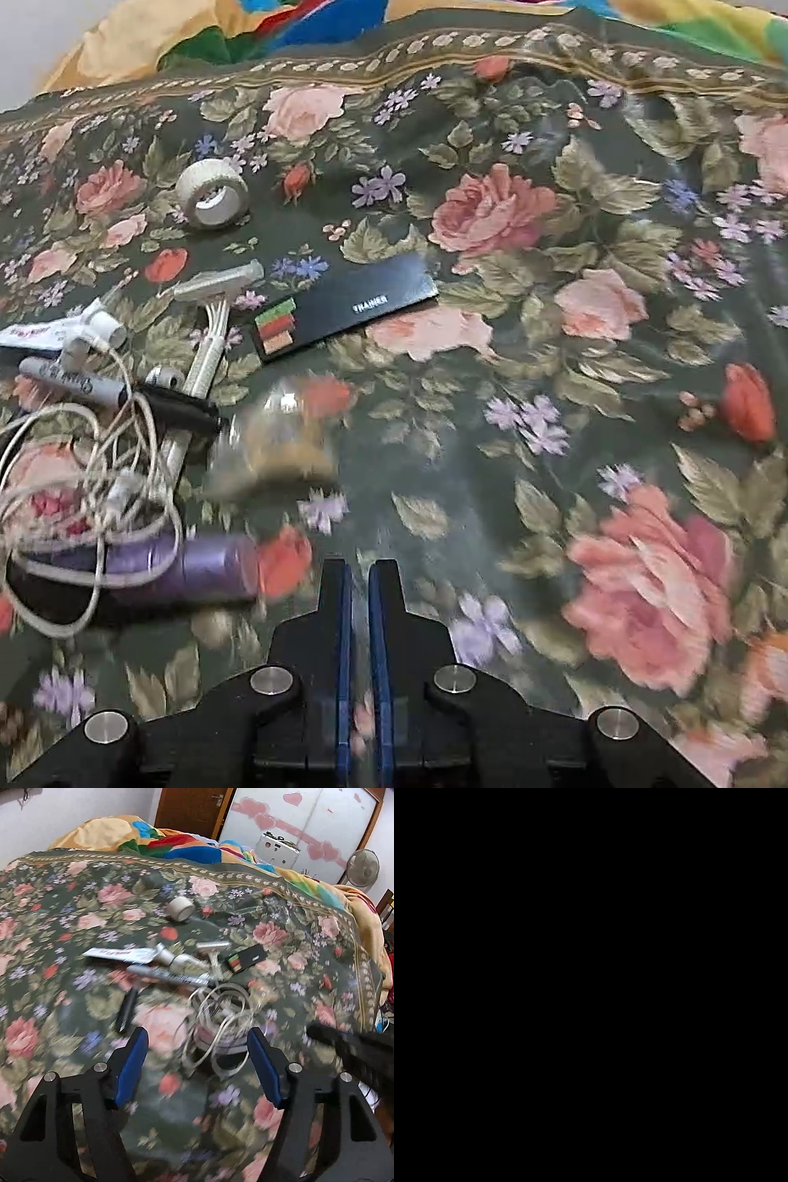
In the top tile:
What's the camera depth reading for the white razor seen at (213,304), in cm? Answer: around 21.7 centimeters
Which has the larger distance to the camera, the squeezed tube seen at (51,330) or the marker seen at (77,385)? Answer: the squeezed tube
Give an estimate of the overall length of the black card seen at (348,308). Report lengths in cm. Answer: around 7.5 centimeters
